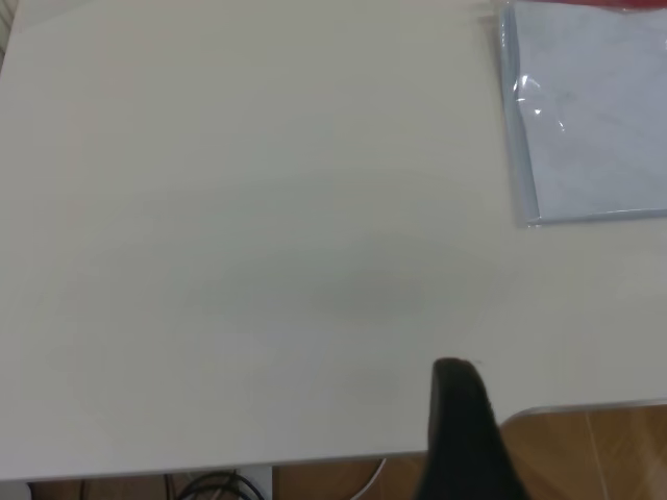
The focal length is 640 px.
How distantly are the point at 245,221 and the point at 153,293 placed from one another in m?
0.094

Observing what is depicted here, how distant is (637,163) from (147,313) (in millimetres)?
420

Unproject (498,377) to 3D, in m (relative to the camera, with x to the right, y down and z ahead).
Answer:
(0.116, 0.088, 0.470)

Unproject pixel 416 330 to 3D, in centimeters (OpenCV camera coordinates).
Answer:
(5.8, 5.6, 48.8)

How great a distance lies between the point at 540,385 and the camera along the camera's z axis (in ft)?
1.530

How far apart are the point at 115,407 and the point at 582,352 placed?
1.136ft

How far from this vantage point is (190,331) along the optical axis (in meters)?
0.496

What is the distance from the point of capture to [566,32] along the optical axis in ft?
1.966

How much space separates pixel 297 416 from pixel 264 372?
0.042 metres

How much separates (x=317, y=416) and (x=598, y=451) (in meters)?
0.896

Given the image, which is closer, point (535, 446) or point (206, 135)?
point (206, 135)

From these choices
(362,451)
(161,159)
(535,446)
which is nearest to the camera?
(362,451)

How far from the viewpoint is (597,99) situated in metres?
0.569

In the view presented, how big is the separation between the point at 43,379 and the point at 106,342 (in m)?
0.052

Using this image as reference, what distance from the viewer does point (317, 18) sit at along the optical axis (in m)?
0.632

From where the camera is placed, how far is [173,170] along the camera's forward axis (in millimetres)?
562

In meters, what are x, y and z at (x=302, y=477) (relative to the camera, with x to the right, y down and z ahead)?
(-0.068, 0.398, 1.159)

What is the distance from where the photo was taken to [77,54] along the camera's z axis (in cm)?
62.5

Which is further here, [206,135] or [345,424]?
[206,135]

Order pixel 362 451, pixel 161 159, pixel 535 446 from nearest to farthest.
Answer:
pixel 362 451, pixel 161 159, pixel 535 446

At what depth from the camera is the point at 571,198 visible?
0.532 m

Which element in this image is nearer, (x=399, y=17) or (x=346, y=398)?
(x=346, y=398)

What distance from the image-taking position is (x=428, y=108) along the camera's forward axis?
0.579m
